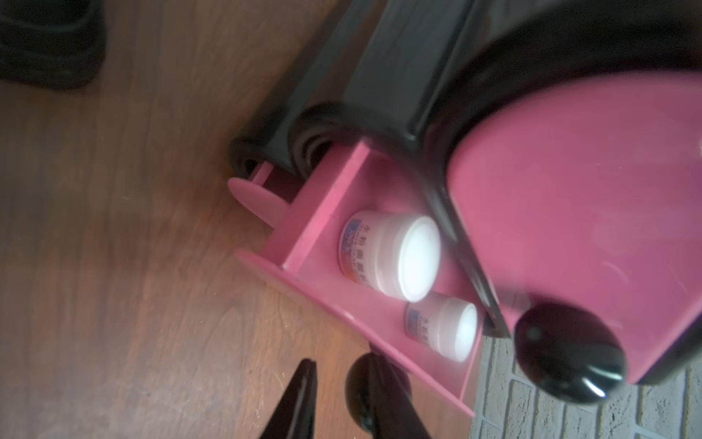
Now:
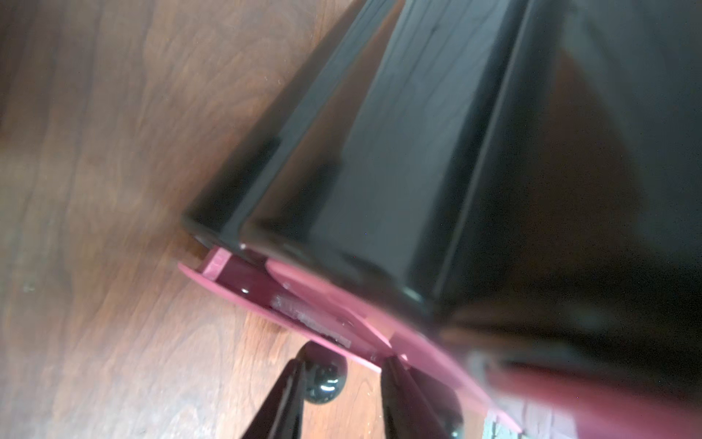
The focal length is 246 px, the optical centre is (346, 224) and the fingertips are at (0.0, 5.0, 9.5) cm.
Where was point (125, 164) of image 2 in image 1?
[185, 108]
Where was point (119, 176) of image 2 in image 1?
[181, 118]
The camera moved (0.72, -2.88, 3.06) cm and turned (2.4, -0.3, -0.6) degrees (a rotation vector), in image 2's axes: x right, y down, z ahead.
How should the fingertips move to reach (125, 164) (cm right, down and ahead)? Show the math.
Same point in image 1: (185, 108)
Lens distortion: small
Corrected for the turn = (185, 108) rotated by (-2.4, 0.3, 0.6) degrees = (191, 119)
Disparity in x = 191 − 125 = 66 px
Pixels from centre = 191 − 346 = -155 px
Depth = (focal length × move right − pixels from centre × move ahead) / disparity = (246 × 0.72 − (-155) × 3.06) / 66 = (177.12 − (-474.3)) / 66 = 651.42 / 66 = 9.9 cm
Right of the camera = (x − centre x) × depth / focal length = (125 − 346) × 9.9 / 246 = -8.9 cm
Down from the camera = (y − centre y) × depth / focal length = (164 − 224) × 9.9 / 246 = -2.4 cm
Offset = (right, down, depth) − fingertips = (-8.9, -2.4, 9.9) − (0.0, 5.0, 9.5) = (-8.9, -7.4, 0.4) cm
If I closed now, would that point be between the fingertips? no
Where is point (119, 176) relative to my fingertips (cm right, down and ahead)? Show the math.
Same point in image 1: (181, 118)
Lens distortion: small
Corrected for the turn = (181, 118) rotated by (-2.4, 0.3, 0.6) degrees = (187, 129)
Disparity in x = 187 − 119 = 68 px
Pixels from centre = 187 − 346 = -159 px
Depth = (focal length × move right − pixels from centre × move ahead) / disparity = (246 × 0.72 − (-159) × 3.06) / 68 = (177.12 − (-486.54)) / 68 = 663.66 / 68 = 9.8 cm
Right of the camera = (x − centre x) × depth / focal length = (119 − 346) × 9.8 / 246 = -9.0 cm
Down from the camera = (y − centre y) × depth / focal length = (176 − 224) × 9.8 / 246 = -1.9 cm
Offset = (right, down, depth) − fingertips = (-9.0, -1.9, 9.8) − (0.0, 5.0, 9.5) = (-9.0, -6.9, 0.3) cm
If I closed now, would that point be between the fingertips? no
